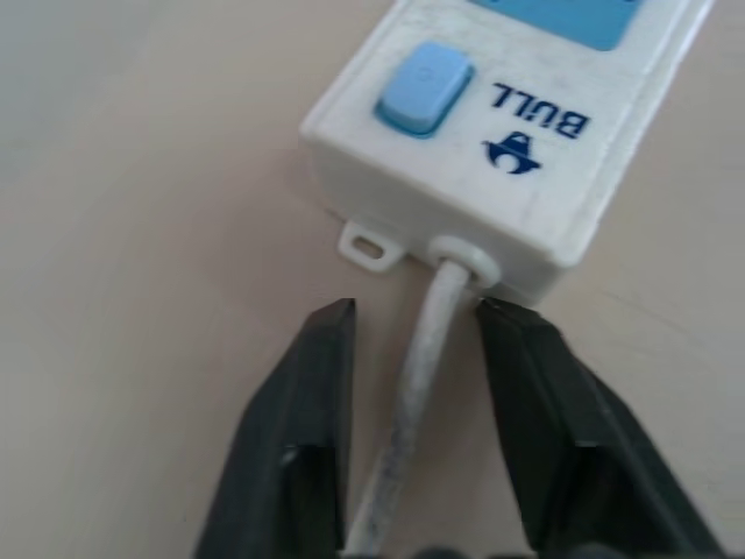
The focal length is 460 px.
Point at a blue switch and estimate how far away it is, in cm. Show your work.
Position in the image: (425, 86)
Edge pixels: (394, 67), (451, 105)
Apparent size = sqrt((451 - 394)^2 + (105 - 67)^2) = 69 px
Physical size: about 1.5 cm
Distance from the camera = focal length * physical size / apparent size = 460 * 1.5 / 69 = 10.0 cm
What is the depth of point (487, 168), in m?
0.090
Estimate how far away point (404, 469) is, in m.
0.083
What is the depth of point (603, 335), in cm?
10.3
